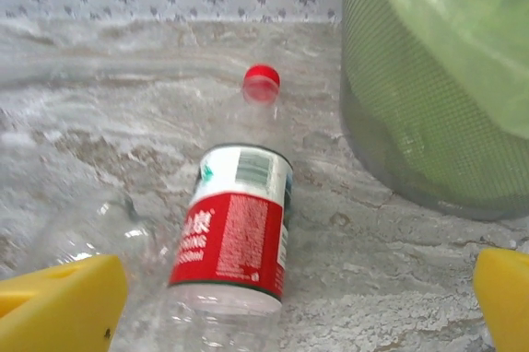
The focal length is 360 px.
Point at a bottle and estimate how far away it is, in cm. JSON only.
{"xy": [224, 291], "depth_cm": 17.9}
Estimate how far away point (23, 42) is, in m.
0.418
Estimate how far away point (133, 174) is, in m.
0.295
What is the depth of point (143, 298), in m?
0.232
